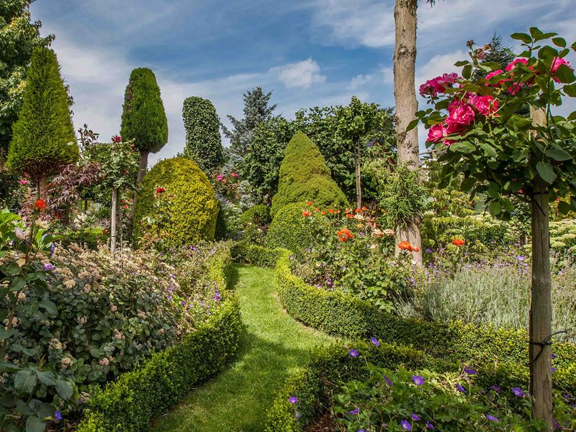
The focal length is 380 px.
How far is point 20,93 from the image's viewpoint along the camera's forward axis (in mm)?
14037

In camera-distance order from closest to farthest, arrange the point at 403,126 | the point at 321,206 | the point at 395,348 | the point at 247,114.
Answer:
the point at 395,348 → the point at 403,126 → the point at 321,206 → the point at 247,114

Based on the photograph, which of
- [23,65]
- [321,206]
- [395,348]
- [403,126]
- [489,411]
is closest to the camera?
[489,411]

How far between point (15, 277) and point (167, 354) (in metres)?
1.78

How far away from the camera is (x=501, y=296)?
5082mm

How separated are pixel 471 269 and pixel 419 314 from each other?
141cm

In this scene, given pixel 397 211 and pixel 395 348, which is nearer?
pixel 395 348

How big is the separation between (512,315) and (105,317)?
14.5 feet

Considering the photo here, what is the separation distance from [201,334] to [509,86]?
3158 millimetres

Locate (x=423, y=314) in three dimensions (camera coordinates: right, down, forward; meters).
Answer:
(1.55, 1.23, 5.22)

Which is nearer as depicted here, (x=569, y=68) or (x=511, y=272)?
(x=569, y=68)

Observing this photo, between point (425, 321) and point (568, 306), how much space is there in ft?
4.59

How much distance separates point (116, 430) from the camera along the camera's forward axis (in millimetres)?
2430

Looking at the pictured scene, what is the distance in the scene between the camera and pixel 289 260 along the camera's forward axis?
784 centimetres

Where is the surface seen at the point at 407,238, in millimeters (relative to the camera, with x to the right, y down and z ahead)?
(1898, 396, 7209)

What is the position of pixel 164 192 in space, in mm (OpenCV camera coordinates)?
(-2779, -521, 7912)

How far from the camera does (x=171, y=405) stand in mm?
3393

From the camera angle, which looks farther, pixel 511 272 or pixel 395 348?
pixel 511 272

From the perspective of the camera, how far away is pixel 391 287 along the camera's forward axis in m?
5.58

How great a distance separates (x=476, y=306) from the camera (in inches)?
195

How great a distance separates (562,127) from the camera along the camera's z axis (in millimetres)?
2202

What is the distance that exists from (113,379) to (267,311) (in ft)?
12.1

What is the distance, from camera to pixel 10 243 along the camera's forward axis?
3.02m
